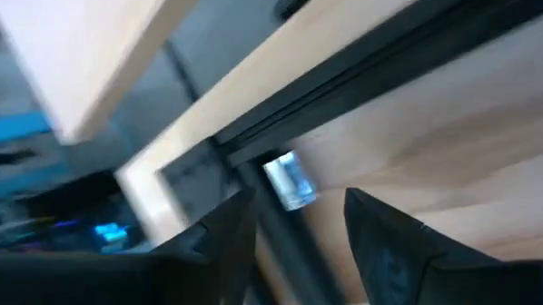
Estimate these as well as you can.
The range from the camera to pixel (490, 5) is 7.4 cm.
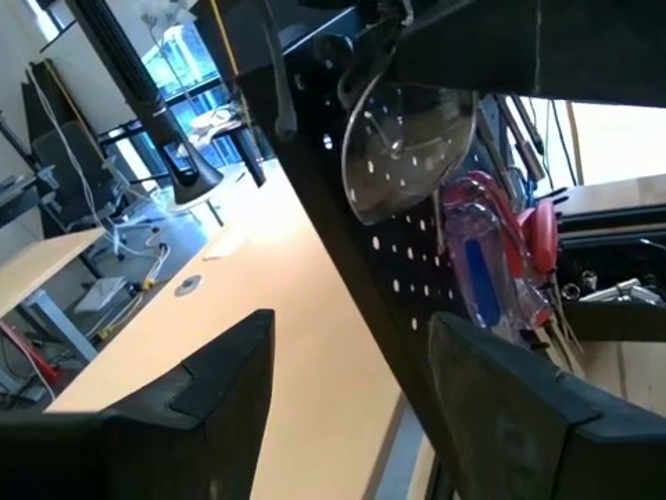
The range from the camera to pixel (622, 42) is 12.2 cm.
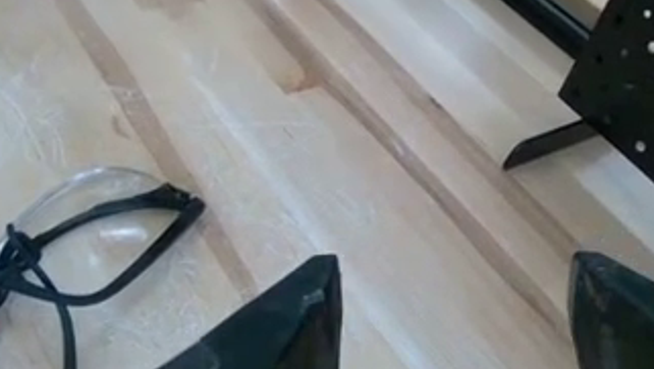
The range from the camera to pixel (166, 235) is 29.8 cm.
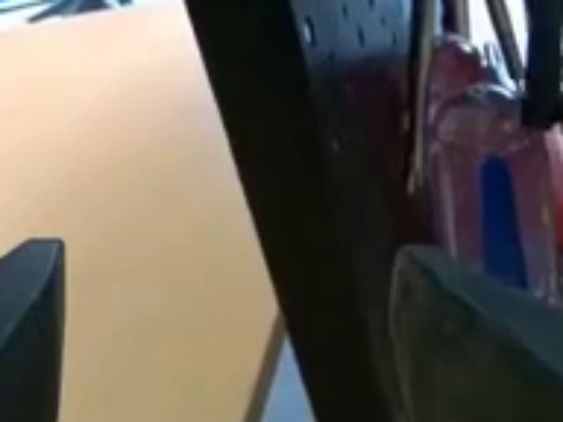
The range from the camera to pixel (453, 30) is 22.7 cm.
